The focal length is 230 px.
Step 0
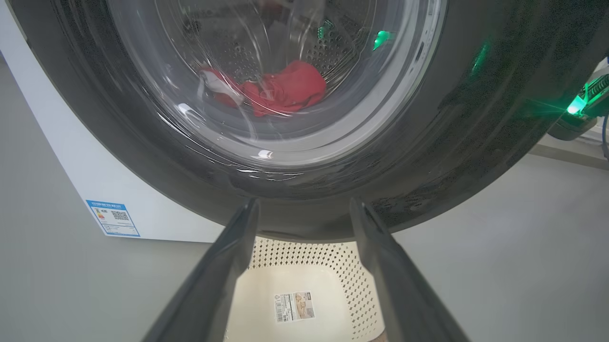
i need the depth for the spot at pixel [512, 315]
54.4 cm
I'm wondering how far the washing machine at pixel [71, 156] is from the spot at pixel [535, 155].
192.9 cm
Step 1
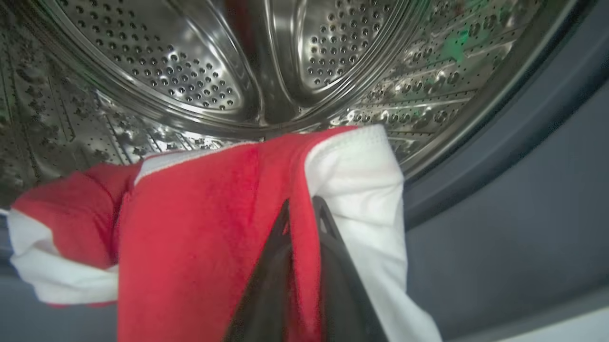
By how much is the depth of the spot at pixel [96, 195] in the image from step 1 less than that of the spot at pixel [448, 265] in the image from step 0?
49.0 cm
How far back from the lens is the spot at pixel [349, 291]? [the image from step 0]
48.5 cm
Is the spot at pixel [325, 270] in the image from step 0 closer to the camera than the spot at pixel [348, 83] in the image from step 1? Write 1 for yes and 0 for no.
0
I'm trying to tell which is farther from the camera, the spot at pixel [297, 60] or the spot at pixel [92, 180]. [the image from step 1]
the spot at pixel [297, 60]
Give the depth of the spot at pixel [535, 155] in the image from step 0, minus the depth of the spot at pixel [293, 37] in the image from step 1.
95.4 cm
